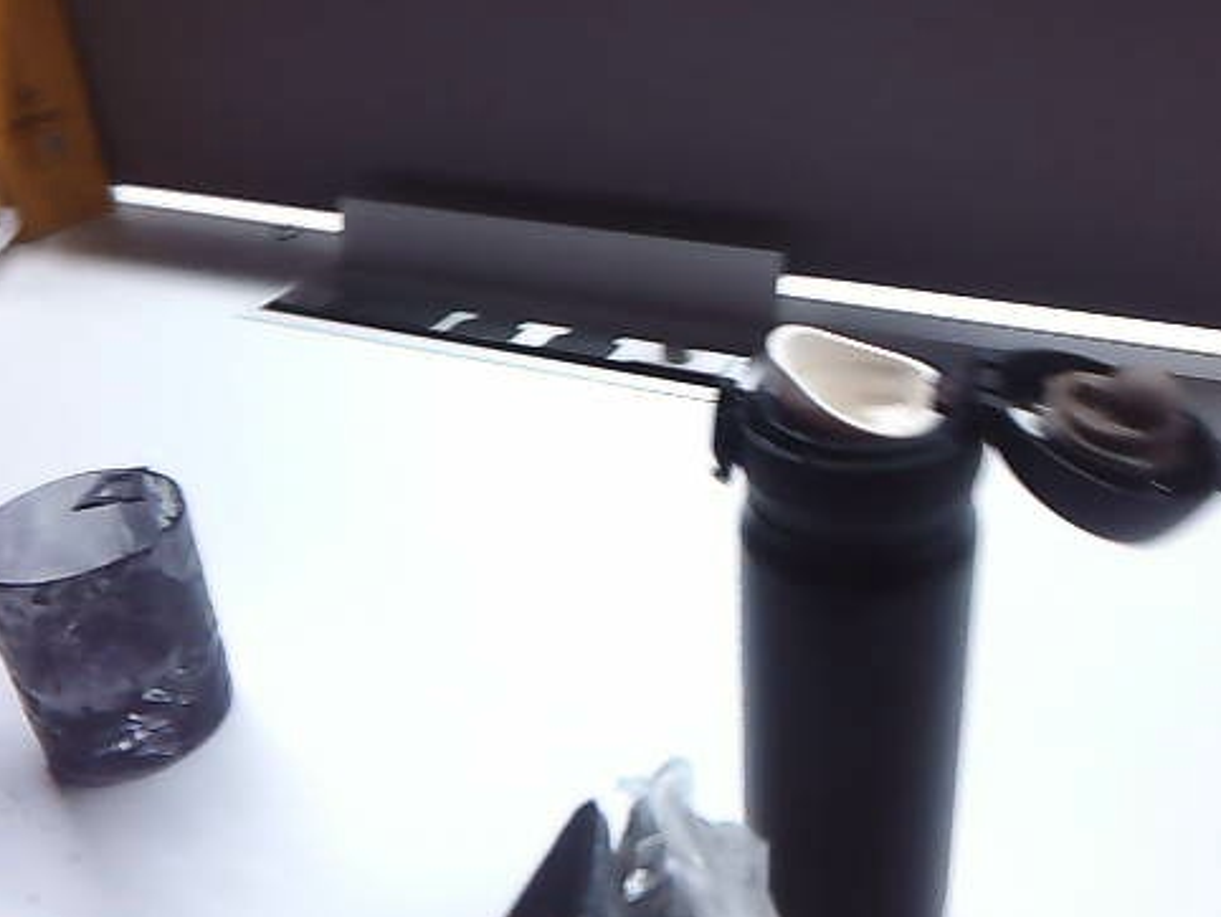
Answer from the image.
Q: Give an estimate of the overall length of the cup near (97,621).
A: 12.0 centimeters
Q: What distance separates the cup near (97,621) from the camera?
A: 41.5 centimeters
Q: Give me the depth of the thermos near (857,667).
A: 28.1 centimeters
